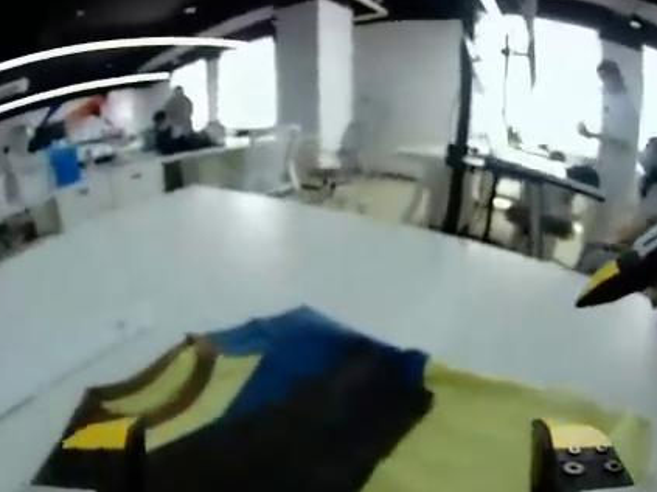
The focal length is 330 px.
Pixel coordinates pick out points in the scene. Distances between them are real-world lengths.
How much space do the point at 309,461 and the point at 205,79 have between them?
247.98 inches

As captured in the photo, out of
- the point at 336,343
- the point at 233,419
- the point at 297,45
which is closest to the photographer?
the point at 233,419

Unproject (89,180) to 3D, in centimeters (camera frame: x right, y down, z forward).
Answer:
(-147.3, -45.4, 162.9)

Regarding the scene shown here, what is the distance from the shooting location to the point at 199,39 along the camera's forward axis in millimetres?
4362

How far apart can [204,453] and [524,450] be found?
22.4 cm

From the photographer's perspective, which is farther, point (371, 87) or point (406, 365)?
point (371, 87)

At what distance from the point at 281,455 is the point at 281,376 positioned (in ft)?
0.249

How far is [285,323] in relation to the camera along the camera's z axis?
314 millimetres

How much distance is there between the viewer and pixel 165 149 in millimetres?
2360

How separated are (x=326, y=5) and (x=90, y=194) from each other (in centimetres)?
359.0

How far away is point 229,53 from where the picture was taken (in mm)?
4854

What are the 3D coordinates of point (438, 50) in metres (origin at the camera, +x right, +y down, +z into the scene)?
(1.443, -2.693, 3.726)

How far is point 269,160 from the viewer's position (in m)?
2.411

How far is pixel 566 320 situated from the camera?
0.311 meters

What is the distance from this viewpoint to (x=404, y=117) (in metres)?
4.285

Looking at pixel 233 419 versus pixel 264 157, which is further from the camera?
pixel 264 157

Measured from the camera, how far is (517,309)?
1.106ft

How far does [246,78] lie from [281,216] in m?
5.129

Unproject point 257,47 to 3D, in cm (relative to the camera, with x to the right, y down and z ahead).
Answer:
(-114.4, -324.0, 455.4)

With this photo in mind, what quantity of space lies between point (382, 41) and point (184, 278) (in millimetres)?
4849

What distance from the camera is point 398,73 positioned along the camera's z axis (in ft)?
13.543

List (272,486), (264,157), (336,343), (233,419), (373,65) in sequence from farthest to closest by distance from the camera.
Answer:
(373,65), (264,157), (336,343), (233,419), (272,486)
